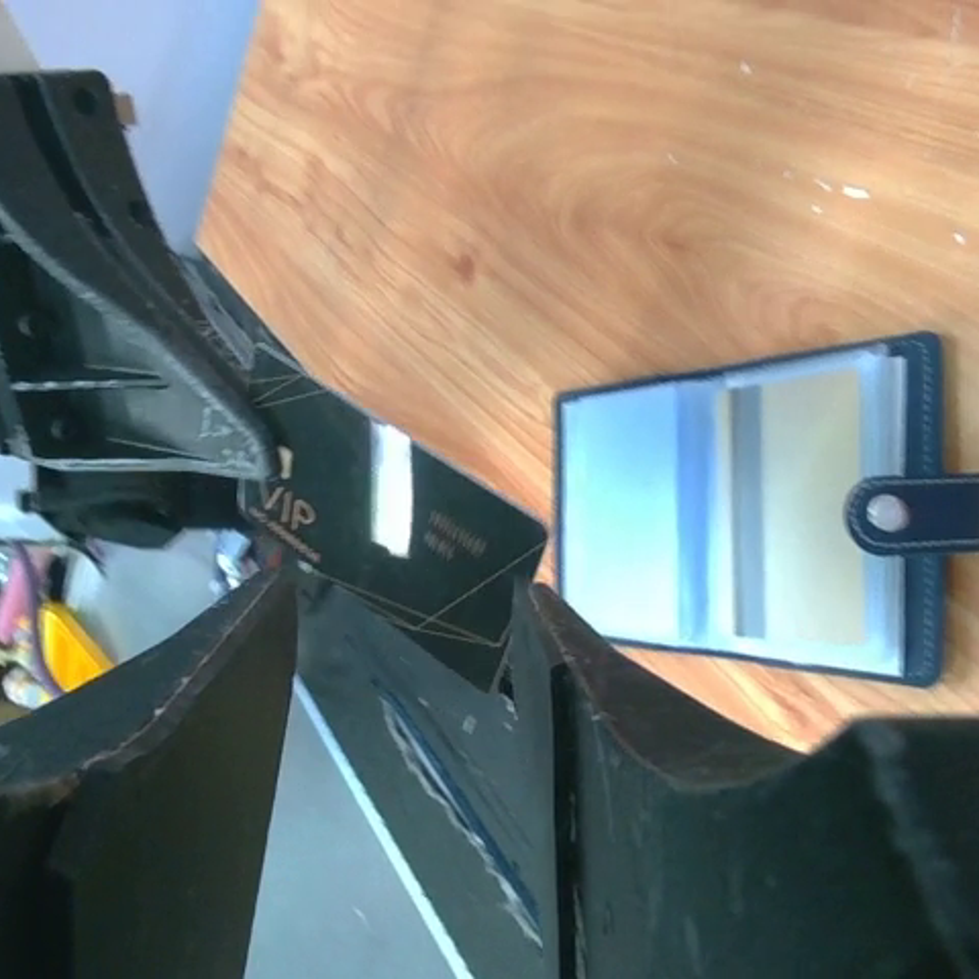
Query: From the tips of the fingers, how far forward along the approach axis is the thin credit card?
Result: 3.8 centimetres.
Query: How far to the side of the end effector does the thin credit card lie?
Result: Left 0.3 centimetres.
